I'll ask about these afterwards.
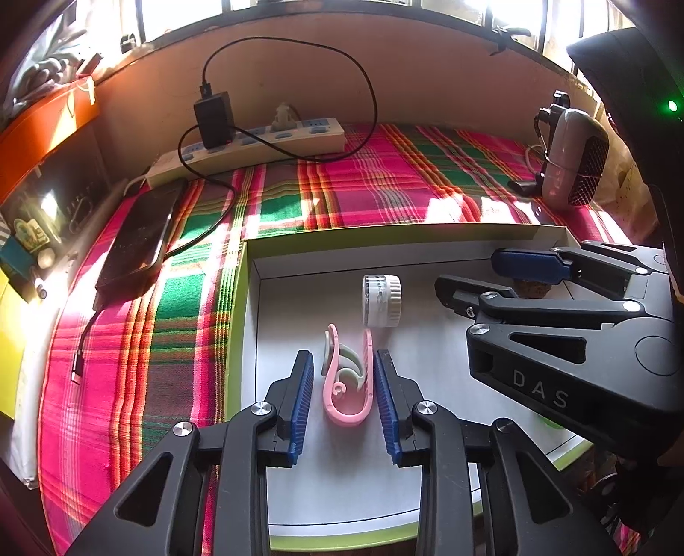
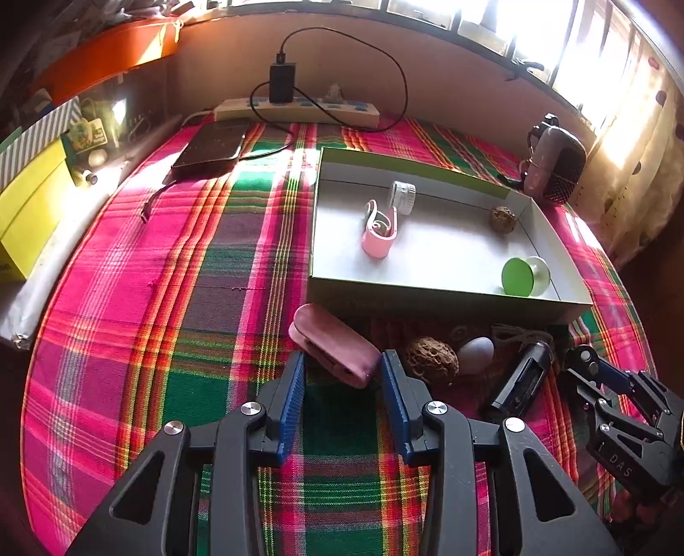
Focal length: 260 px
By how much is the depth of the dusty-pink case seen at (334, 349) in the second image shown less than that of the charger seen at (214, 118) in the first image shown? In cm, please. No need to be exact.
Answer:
11 cm
